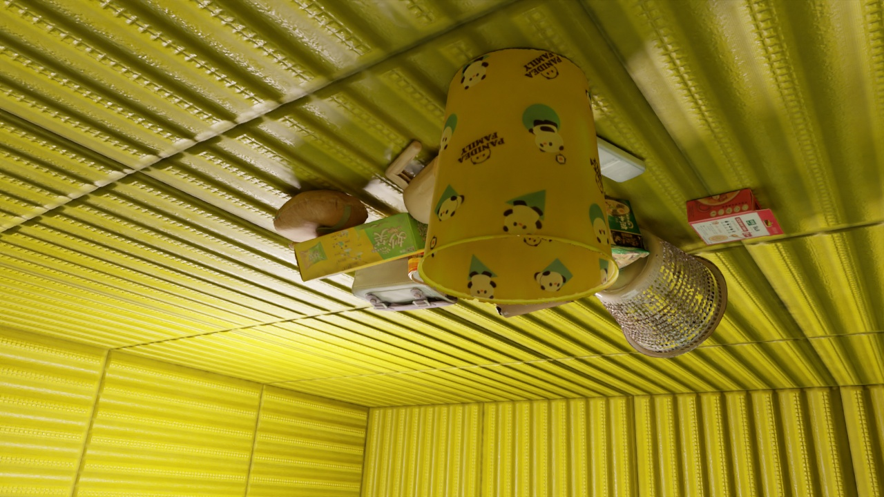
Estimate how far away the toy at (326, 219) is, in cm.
115.4
